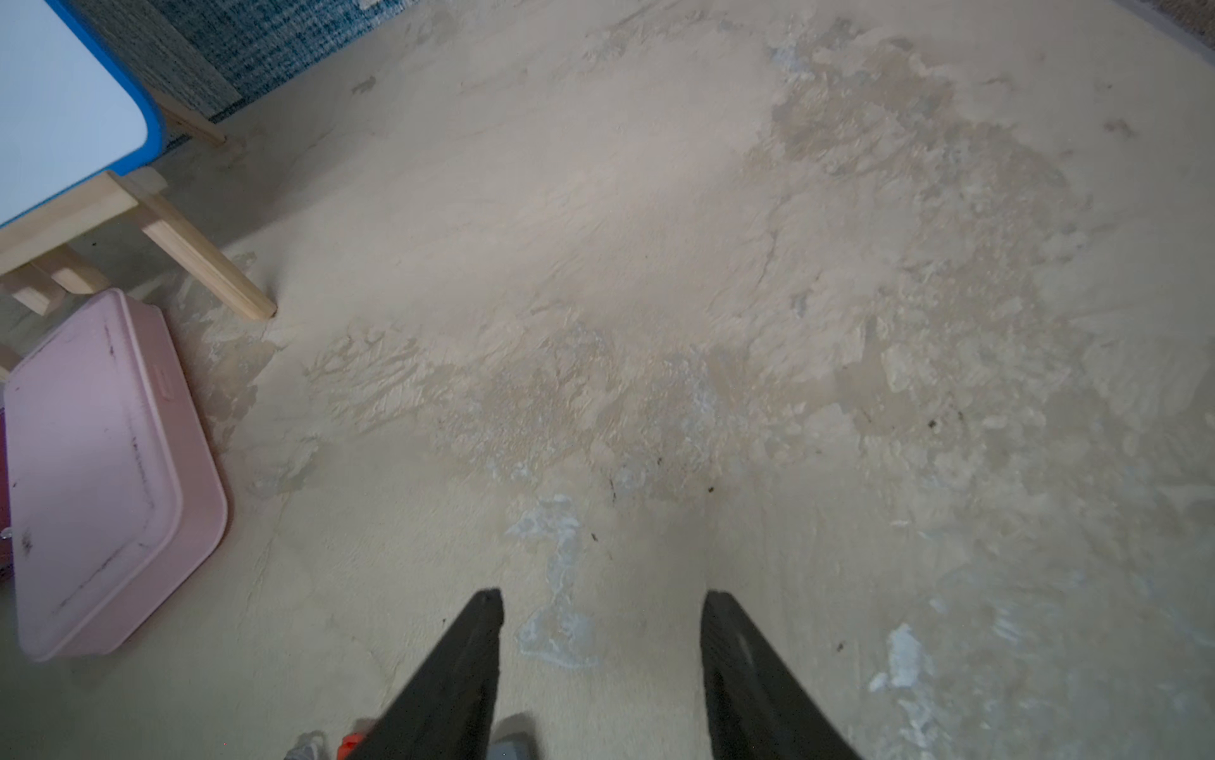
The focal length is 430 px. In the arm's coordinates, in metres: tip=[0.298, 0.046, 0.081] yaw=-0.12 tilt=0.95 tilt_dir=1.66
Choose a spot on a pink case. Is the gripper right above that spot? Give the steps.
Pink case: pixel (116, 492)
Going straight down, the gripper lands at: (655, 613)
Offset right in the image ≈ -0.259 m
Offset up in the image ≈ 0.046 m
Image right, in the arm's axes = (cos(yaw), sin(yaw)) = (cos(-0.12), sin(-0.12)) = (0.993, -0.120)
Image up, in the arm's axes = (-sin(yaw), cos(yaw)) = (0.120, 0.993)
Move = offset right * image right + offset up * image up = -0.259 * (0.993, -0.120) + 0.046 * (0.120, 0.993) = (-0.252, 0.077) m
Goal = tip + move = (0.298, 0.046) + (-0.252, 0.077) = (0.046, 0.123) m
Length of the move = sqrt((-0.252)^2 + 0.077^2) = 0.264 m
Lined up (within 0.02 m)? 0.264 >= 0.02, so no
